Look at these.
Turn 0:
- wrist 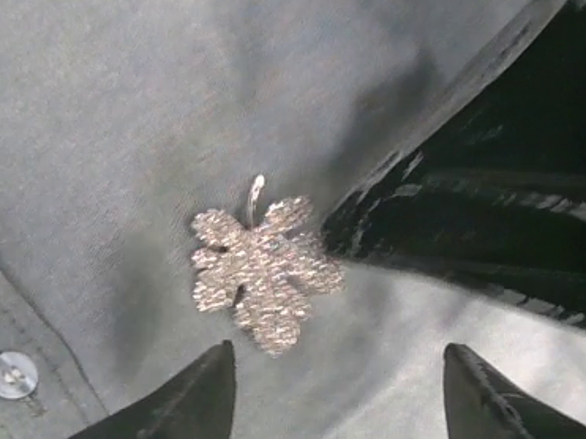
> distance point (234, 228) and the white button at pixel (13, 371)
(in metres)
About 0.064m
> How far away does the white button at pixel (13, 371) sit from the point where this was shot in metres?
About 0.151m
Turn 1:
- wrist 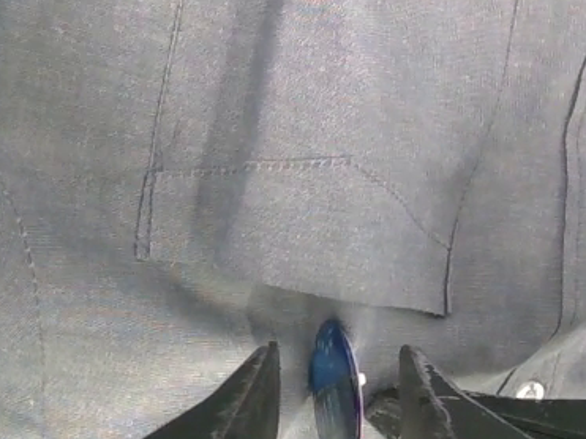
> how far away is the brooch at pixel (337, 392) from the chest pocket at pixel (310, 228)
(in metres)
About 0.046m
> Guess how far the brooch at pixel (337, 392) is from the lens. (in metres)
About 0.166m
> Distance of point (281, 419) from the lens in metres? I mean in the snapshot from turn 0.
About 0.167m
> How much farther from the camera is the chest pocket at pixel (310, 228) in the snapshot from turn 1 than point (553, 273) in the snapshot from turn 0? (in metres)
0.042m
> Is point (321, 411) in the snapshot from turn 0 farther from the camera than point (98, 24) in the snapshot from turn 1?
Yep
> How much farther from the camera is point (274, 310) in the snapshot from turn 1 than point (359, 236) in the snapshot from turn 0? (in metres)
0.030m
